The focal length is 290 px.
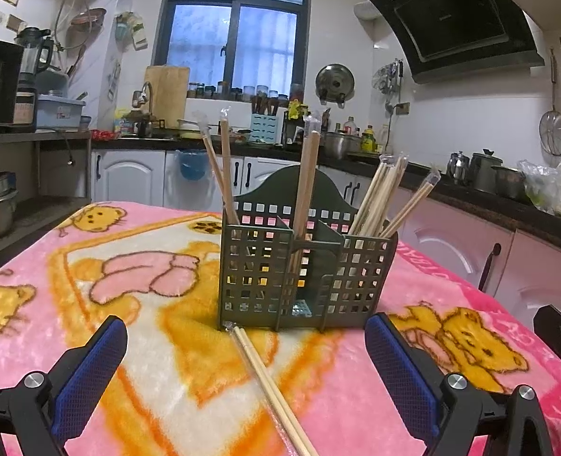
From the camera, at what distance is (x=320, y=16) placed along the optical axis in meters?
1.84

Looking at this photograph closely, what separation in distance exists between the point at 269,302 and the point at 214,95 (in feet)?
6.47

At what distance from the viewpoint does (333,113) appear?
2035 mm

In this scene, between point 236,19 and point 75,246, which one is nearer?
point 75,246

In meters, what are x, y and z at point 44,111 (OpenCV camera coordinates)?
(-0.956, -0.512, 0.856)

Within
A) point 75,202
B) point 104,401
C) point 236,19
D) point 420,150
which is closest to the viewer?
point 104,401

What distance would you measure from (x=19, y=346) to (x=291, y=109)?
78.33 inches

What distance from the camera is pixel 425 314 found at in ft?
1.12

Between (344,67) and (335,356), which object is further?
(344,67)

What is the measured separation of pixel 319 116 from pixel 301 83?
28.9 centimetres

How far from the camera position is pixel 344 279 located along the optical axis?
285 mm

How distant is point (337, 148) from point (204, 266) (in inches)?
53.43

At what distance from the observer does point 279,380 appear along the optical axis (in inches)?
8.50

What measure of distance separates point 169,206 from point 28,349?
4.505 ft

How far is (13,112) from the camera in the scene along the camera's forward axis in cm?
54.1

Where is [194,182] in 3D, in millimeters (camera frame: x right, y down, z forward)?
(-440, -241, 1463)

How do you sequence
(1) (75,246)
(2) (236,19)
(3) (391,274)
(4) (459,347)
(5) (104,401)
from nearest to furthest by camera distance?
(5) (104,401), (4) (459,347), (1) (75,246), (3) (391,274), (2) (236,19)

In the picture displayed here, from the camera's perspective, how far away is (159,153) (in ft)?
4.54

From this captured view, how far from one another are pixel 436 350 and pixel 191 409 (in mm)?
261

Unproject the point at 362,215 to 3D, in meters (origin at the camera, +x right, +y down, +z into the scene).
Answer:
(0.098, -0.015, 0.342)

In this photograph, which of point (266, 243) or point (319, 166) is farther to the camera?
point (319, 166)

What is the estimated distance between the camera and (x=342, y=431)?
16.9 cm

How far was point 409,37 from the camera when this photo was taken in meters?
1.25
